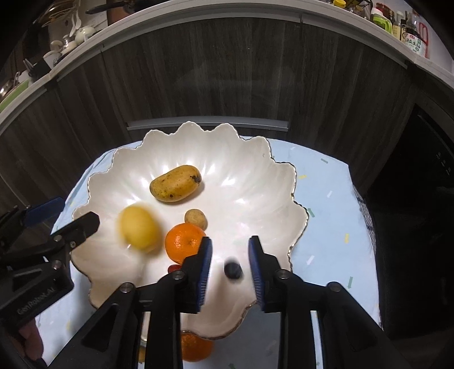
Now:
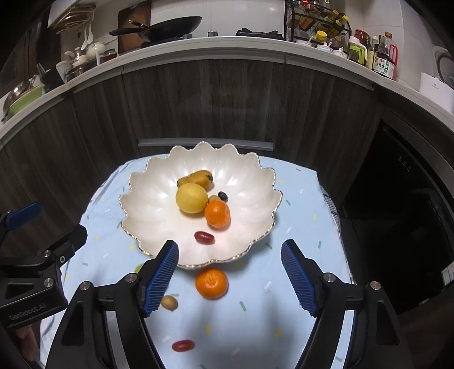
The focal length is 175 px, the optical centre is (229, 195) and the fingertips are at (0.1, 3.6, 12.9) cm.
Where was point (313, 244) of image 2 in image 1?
[342, 282]
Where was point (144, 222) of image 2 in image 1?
[103, 247]
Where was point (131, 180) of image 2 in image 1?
[90, 185]
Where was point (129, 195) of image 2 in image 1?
[87, 207]
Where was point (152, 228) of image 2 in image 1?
[112, 256]
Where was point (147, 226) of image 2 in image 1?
[106, 253]
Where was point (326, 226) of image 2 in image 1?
[361, 252]
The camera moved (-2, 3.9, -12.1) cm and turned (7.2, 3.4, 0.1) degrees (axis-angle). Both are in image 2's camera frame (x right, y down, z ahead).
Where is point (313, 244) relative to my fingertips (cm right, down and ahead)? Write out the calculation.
Same point in image 1: (342, 282)
Lens distortion: too large to triangulate
Depth by eye ≈ 27.5 cm
Right of the camera ≈ 14.8 cm
Down from the camera ≈ 8.6 cm
Offset = (right, down, depth) − fingertips = (14.8, 8.6, 27.5) − (0.1, 3.6, 12.9) = (14.7, 5.0, 14.6) cm
Is that point where the fingertips would close? no
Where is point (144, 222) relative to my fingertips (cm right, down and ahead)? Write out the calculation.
Same point in image 1: (103, 247)
Lens distortion: too large to triangulate
Depth by eye ≈ 28.4 cm
Right of the camera ≈ -15.1 cm
Down from the camera ≈ 4.9 cm
Offset = (right, down, depth) − fingertips = (-15.1, 4.9, 28.4) − (0.1, 3.6, 12.9) = (-15.2, 1.3, 15.5) cm
Is that point where the fingertips would close? no
